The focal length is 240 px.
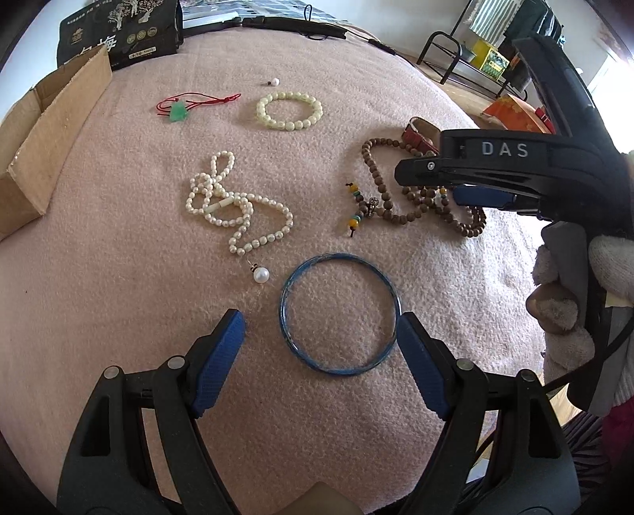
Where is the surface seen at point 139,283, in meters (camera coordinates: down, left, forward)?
(0.018, 0.098, 0.108)

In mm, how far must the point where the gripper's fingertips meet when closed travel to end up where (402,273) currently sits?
60

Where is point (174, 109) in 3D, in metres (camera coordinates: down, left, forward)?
(-0.127, 0.129, 0.165)

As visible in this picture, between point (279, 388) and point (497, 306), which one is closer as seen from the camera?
point (279, 388)

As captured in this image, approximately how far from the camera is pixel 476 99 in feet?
4.606

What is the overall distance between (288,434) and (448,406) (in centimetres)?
8.1

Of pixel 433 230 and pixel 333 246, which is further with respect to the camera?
pixel 433 230

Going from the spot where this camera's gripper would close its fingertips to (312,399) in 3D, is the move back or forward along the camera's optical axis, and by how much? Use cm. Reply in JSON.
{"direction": "back", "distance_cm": 2.3}

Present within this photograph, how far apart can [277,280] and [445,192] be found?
0.156 m

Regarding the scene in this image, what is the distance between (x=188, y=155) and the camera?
14.9 cm

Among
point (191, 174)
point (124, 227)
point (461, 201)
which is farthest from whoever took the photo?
point (461, 201)

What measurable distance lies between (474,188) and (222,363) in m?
0.223

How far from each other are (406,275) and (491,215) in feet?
0.468

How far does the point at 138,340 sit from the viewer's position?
9.6 cm

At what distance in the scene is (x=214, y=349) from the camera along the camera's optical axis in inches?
3.12

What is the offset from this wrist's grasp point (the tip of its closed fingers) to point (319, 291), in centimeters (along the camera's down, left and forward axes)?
(-1.3, -0.1, 0.1)

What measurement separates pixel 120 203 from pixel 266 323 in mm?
127

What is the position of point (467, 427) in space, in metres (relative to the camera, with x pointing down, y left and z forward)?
(0.047, -0.040, 0.043)

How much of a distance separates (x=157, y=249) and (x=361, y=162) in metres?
0.158

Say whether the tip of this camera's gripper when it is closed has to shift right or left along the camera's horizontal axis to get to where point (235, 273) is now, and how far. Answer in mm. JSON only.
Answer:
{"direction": "left", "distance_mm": 44}

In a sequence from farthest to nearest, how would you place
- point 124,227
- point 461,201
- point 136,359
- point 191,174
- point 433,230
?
1. point 461,201
2. point 433,230
3. point 191,174
4. point 124,227
5. point 136,359

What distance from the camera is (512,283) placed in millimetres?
173

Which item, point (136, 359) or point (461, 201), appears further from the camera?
point (461, 201)

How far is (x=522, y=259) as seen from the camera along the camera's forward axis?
191 mm

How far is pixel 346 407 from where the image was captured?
108 mm

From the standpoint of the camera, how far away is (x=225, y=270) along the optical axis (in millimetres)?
125

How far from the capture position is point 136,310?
102mm
